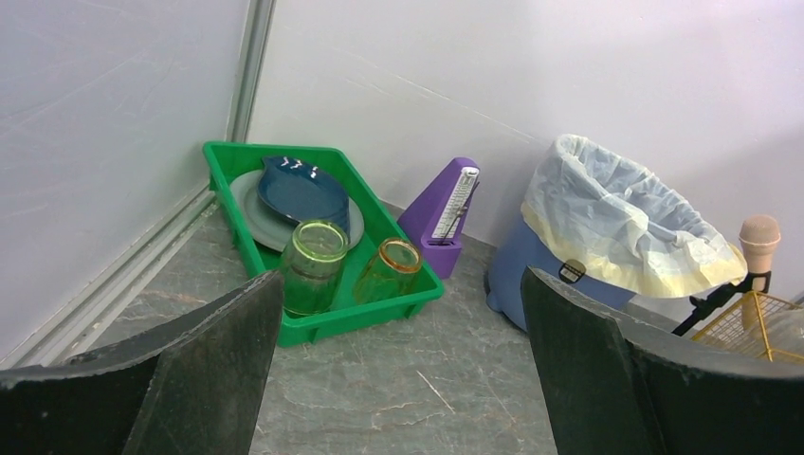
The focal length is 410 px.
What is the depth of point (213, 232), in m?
0.58
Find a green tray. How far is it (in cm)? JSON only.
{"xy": [232, 158], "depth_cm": 65.8}
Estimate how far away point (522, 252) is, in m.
0.63
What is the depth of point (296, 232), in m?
0.45
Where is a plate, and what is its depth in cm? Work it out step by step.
Position in the image: (300, 191)
Opposite edges: (258, 185), (348, 198)
Size in pixels = √((348 - 258)² + (198 - 185)²) = 91 px
Real size ≈ 14.7 cm
Distance from the camera = focal length × real size / size in pixels = 410 × 14.7 / 91 = 66.2 cm
